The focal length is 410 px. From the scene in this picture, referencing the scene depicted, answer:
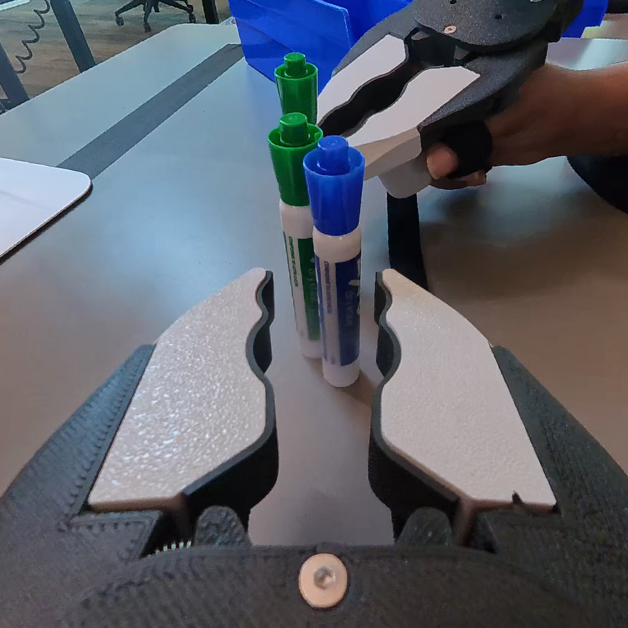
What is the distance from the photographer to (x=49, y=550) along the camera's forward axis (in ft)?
0.192

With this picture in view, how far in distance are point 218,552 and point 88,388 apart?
7.39 inches

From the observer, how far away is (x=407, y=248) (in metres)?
0.263

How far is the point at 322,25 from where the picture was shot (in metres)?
0.319

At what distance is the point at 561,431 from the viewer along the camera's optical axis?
7.3cm

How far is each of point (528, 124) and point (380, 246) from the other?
11.3 centimetres

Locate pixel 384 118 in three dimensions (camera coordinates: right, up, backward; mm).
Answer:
(35, 95, -192)

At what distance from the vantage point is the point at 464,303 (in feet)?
0.763

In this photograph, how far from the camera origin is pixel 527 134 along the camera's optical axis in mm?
242

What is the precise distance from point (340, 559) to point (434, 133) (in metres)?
0.189

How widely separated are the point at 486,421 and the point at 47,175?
40.0 cm

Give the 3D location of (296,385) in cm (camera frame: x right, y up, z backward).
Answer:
(-0.8, -3.5, -20.5)

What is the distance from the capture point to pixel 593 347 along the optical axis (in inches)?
8.16

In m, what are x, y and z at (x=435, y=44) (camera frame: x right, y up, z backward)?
(0.065, 0.143, -0.208)

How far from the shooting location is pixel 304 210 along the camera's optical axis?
0.146 m

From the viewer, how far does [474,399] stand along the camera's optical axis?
8.0 cm
